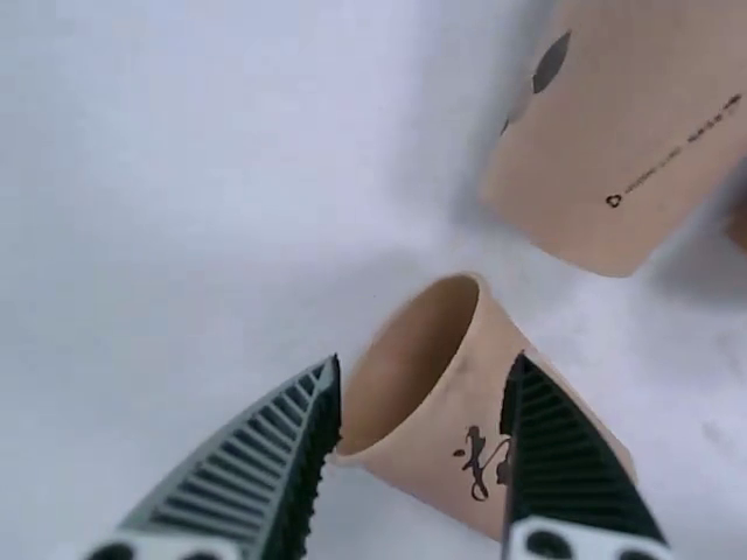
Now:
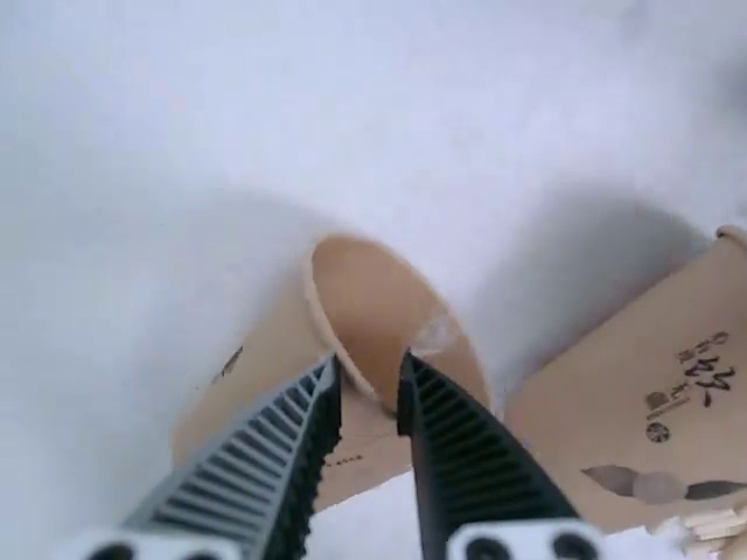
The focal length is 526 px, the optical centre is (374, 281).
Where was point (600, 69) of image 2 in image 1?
out of view
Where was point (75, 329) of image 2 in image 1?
[245, 257]
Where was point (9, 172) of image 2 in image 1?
[164, 107]
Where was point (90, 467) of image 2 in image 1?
hidden
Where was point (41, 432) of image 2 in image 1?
[226, 371]
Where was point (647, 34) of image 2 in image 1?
out of view
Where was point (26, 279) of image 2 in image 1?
[193, 215]
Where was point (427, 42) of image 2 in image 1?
out of view
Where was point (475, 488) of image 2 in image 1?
on the gripper
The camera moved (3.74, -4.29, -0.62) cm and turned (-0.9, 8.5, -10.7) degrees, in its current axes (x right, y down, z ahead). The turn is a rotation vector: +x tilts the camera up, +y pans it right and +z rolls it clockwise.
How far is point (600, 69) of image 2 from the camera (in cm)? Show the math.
Match in image 1: out of view, so can't triangulate
Estimated depth ~ 16.2 cm
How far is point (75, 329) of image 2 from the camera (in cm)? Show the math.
Match in image 1: (245, 257)
Lens distortion: small
Corrected for the turn = (245, 257) rotated by (0.9, -8.5, 10.7) degrees = (167, 215)
Disparity in y = 215 - 329 = -114 px
Pixels from centre = 215 - 281 = -66 px
Depth = (focal length * move down - pixels from centre * move ahead) / disparity = (526 * (-4.29) - (-66) * (-0.62)) / (-114) = (-2256.54 - 40.92) / (-114) = -2297.46 / (-114) = 20.2 cm
